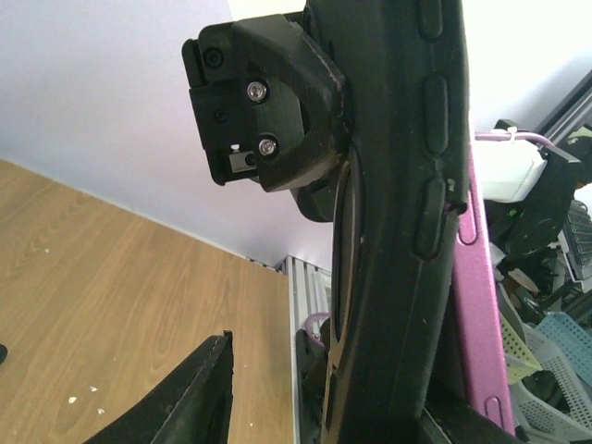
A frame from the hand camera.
Estimate the gripper-frame move that brings the fingertips to the purple case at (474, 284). Give it in centimeters. Tell me briefly. -> It's 3.0 centimetres right, 3.6 centimetres up and 2.0 centimetres back.
